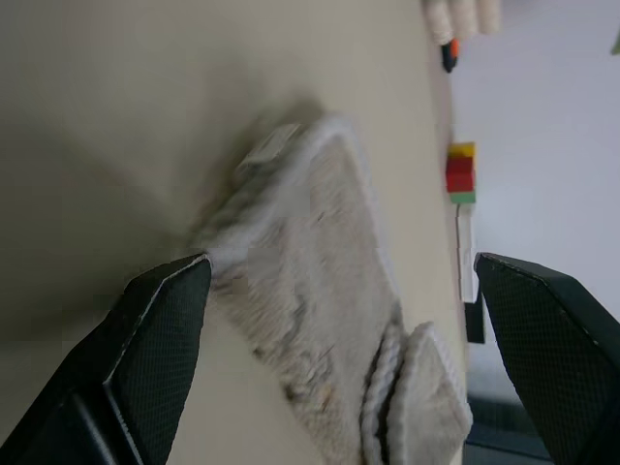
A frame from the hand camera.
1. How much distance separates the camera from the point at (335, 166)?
Close to 15.2 centimeters.
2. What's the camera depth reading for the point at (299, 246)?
Roughly 12.6 centimeters.
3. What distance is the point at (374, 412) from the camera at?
Depth: 20.2 centimeters.
